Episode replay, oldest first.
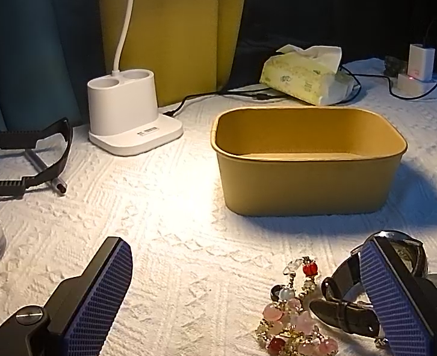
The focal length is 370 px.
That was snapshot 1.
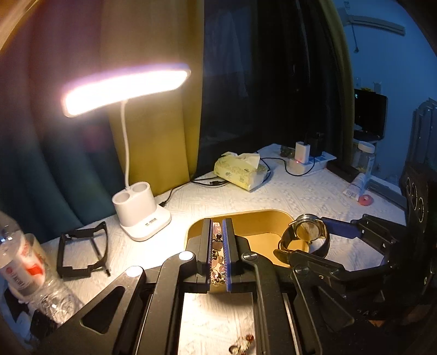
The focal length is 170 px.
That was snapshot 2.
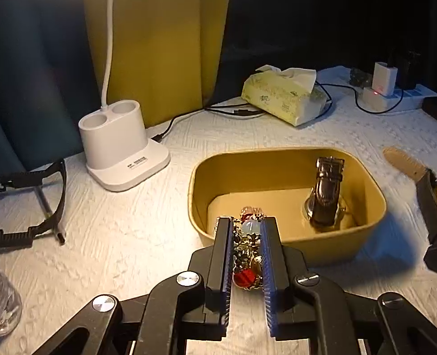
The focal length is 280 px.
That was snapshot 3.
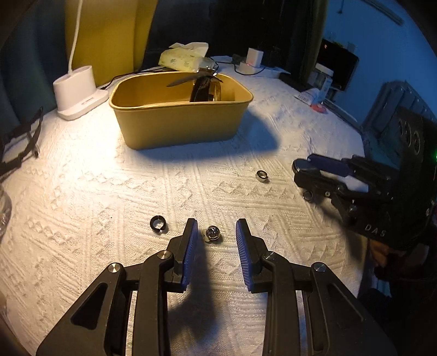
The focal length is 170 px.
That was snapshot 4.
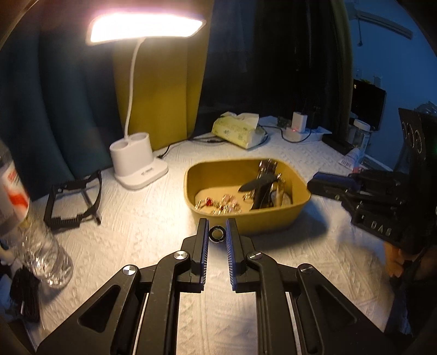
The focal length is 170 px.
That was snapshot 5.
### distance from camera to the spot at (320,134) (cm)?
Around 48.3 cm.

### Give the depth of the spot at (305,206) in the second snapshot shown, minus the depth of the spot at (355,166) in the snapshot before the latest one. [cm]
19.6 cm.

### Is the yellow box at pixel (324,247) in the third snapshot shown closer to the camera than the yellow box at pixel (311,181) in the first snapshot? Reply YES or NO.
YES.

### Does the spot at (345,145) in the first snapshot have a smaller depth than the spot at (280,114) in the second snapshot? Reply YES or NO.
YES.

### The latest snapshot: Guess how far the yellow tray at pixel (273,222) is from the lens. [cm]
Around 19.4 cm.

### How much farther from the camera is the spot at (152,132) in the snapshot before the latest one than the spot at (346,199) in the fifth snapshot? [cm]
3.8 cm.

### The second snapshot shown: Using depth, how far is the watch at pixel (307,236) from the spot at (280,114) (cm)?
Around 77.2 cm.

